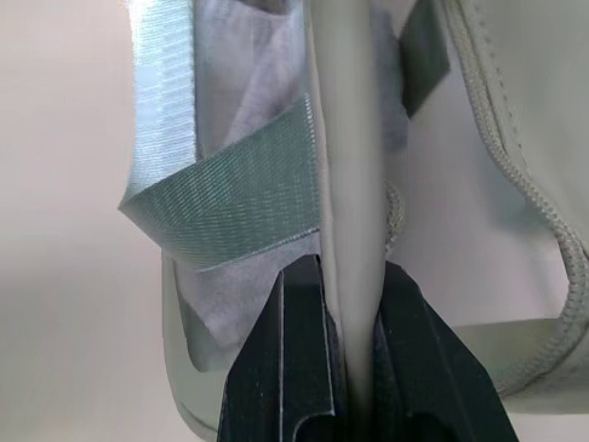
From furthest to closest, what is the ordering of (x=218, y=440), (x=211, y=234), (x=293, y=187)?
1. (x=211, y=234)
2. (x=293, y=187)
3. (x=218, y=440)

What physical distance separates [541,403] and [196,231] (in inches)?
3.30

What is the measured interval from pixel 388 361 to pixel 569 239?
0.045 m

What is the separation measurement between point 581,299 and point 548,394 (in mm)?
20

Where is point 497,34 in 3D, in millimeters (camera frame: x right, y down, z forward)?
(43, -39, 103)

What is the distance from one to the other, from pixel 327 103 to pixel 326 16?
0.013 meters

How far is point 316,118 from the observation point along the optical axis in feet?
0.235

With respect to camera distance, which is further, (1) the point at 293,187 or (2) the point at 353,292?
(1) the point at 293,187

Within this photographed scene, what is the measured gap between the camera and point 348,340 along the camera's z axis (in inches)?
2.62

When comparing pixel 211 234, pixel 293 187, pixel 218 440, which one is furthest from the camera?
pixel 211 234

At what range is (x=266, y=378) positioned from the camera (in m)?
0.061

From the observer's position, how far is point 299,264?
0.279ft

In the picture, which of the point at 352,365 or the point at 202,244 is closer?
the point at 352,365

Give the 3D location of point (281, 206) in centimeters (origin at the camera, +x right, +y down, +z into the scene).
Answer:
(-0.3, -0.3, 9.6)

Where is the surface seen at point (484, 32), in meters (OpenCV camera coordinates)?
(0.040, -0.040, 0.103)

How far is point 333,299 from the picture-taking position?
68mm

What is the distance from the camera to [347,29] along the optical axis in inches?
2.83

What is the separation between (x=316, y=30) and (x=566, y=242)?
0.056m

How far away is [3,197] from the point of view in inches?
7.81

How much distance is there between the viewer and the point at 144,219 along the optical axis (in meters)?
0.128

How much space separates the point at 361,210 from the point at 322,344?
0.020 metres

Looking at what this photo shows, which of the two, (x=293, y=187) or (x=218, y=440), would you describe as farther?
(x=293, y=187)

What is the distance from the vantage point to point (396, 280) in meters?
0.073
